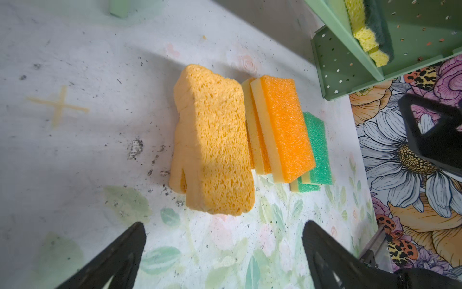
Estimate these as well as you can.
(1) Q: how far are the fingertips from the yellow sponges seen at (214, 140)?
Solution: 62 millimeters in a straight line.
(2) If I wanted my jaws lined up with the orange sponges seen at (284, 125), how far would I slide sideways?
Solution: Probably 72 millimeters to the right.
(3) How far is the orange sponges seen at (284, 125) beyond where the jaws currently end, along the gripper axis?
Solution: 115 millimeters forward.
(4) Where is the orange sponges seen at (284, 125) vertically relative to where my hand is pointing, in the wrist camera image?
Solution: Move 16 millimeters up.
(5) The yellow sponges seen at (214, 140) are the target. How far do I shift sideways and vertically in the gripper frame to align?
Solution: It's 7 millimeters to the left and 29 millimeters up in the gripper's frame.
